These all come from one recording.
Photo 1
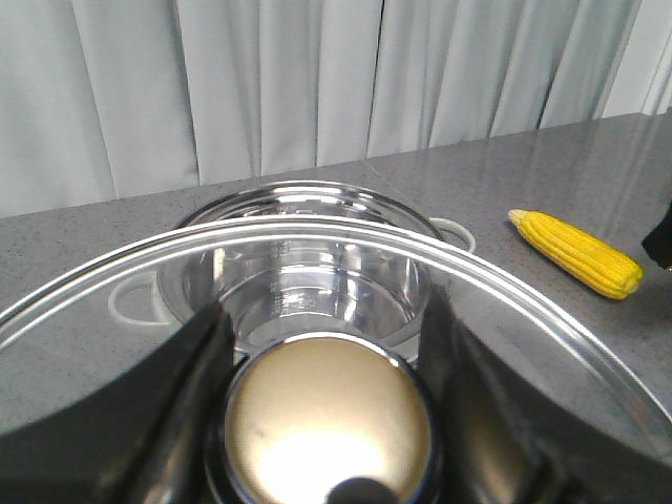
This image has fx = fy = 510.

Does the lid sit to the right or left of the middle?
left
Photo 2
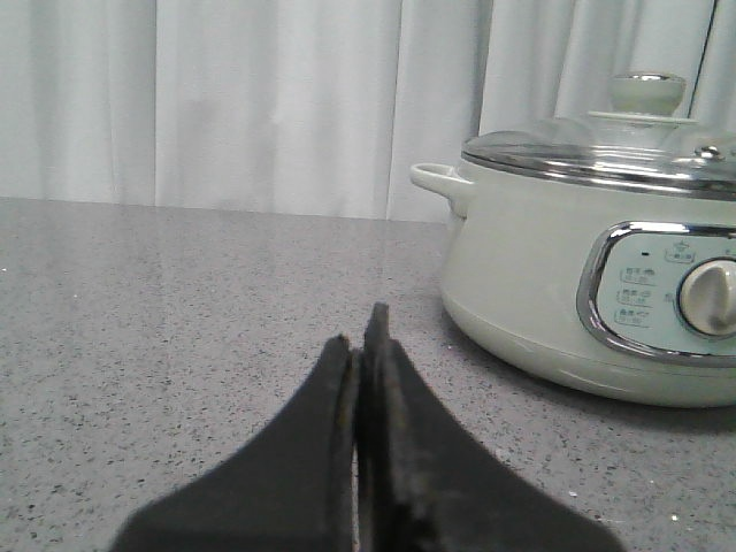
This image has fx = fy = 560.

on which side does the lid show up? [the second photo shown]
right
